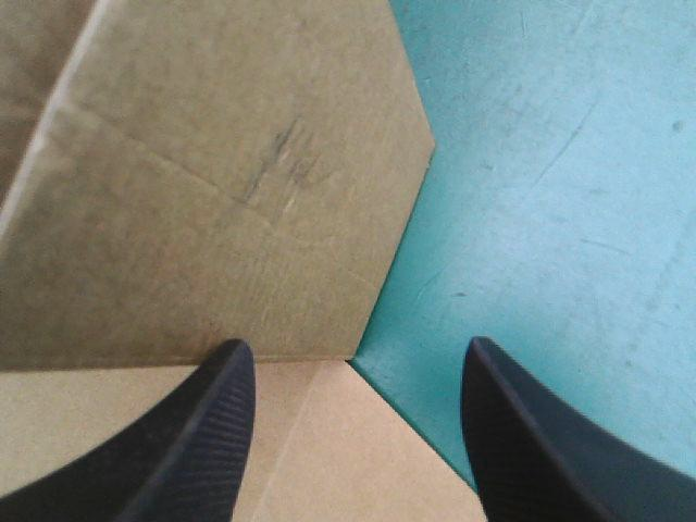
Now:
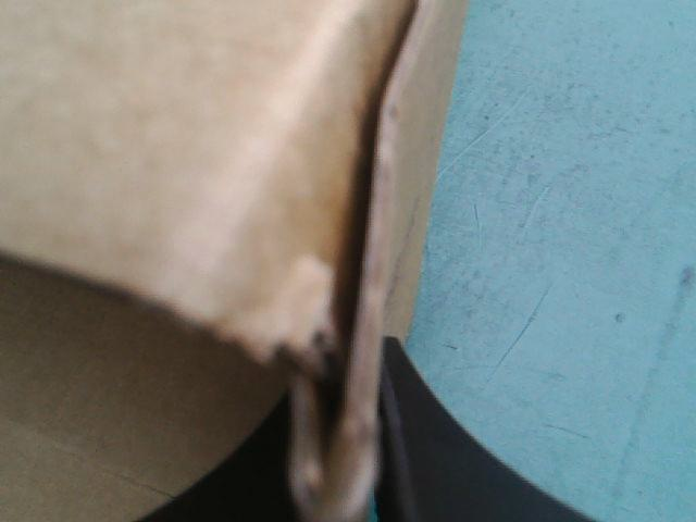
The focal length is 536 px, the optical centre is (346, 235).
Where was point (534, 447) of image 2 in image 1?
[566, 261]
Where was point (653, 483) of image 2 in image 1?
[694, 295]
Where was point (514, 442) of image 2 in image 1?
[546, 256]
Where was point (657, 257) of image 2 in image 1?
out of view
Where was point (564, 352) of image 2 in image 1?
[610, 167]
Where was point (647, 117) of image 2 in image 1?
out of view
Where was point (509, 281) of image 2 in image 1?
[554, 94]
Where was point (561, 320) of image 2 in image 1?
[610, 133]
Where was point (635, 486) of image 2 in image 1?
[674, 298]
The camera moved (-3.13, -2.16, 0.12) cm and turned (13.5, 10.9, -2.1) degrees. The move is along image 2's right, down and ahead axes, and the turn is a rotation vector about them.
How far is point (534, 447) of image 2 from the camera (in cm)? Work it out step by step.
In image 1: (566, 261)
Lens distortion: small
Without the rotation = (566, 261) rotated by (-13.5, -10.9, 2.1) degrees = (457, 393)
Shift in x = 457 - 534 = -77 px
Pixels from centre = 457 - 346 = 111 px
Depth = (focal length · move right - pixels from centre · move ahead) / shift = (536 · (-3.13) - 111 · 0.12) / (-77) = (-1677.68 - 13.32) / (-77) = -1691 / (-77) = 22.0 cm
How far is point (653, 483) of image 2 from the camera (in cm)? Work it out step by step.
In image 1: (694, 295)
Lens distortion: small
Without the rotation = (694, 295) rotated by (-13.5, -10.9, 2.1) degrees = (573, 427)
Shift in x = 573 - 653 = -80 px
Pixels from centre = 573 - 346 = 227 px
Depth = (focal length · move right - pixels from centre · move ahead) / shift = (536 · (-3.13) - 227 · 0.12) / (-80) = (-1677.68 - 27.24) / (-80) = -1704.92 / (-80) = 21.3 cm
